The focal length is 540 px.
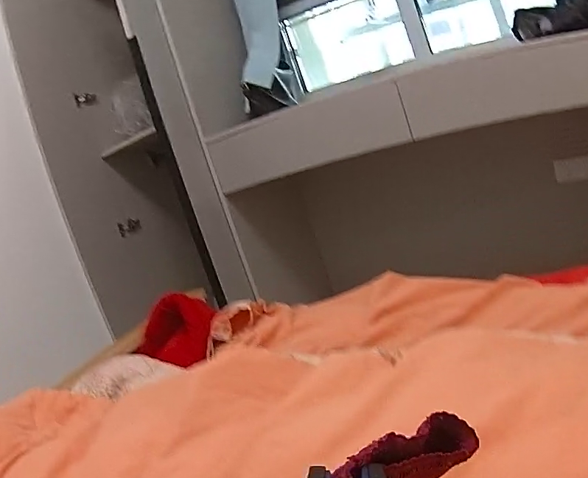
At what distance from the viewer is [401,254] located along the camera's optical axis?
2266 mm

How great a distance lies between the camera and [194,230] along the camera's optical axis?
68.08 inches

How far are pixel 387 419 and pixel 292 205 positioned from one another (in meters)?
1.815

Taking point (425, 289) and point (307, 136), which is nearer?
point (425, 289)

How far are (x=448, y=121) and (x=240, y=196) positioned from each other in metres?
0.814

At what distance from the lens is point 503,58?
1.397 meters

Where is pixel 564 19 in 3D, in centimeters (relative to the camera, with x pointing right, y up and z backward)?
(75.7, 68.1, -137.2)

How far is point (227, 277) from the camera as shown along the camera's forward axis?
184.9cm

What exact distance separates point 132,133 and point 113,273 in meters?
0.577

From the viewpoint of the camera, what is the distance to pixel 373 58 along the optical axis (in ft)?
7.642

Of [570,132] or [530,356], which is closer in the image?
[530,356]

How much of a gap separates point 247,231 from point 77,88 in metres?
0.966

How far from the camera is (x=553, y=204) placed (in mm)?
1932

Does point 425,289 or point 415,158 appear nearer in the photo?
point 425,289

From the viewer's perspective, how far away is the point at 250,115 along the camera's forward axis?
6.726 feet

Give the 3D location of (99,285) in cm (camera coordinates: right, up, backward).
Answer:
(-76.5, -16.0, -205.5)

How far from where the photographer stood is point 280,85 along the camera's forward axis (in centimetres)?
200.7

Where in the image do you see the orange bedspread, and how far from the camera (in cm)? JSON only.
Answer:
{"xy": [558, 398], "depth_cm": 43.2}
